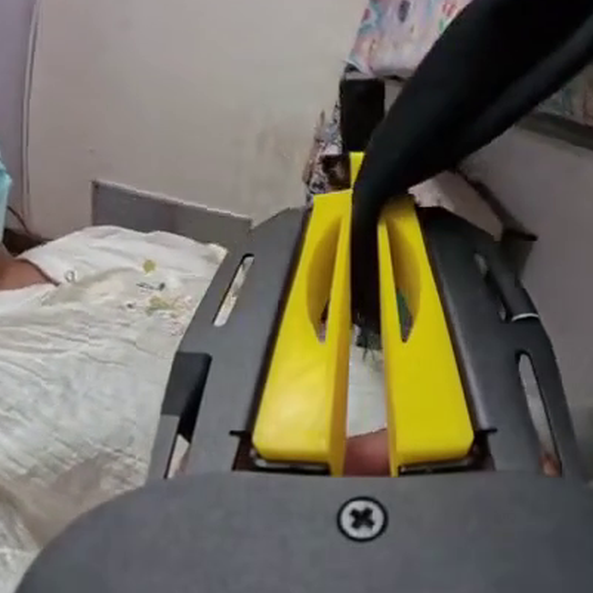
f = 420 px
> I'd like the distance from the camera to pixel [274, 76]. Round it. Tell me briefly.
The depth is 2.6 meters.
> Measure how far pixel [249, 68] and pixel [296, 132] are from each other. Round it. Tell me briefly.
Just about 0.6 meters.
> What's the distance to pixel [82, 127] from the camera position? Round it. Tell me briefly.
About 3.1 meters from the camera.
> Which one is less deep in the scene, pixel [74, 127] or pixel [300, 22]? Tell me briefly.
Pixel [300, 22] is nearer.
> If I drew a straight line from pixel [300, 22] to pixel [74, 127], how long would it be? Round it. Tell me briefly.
Around 2.1 meters.
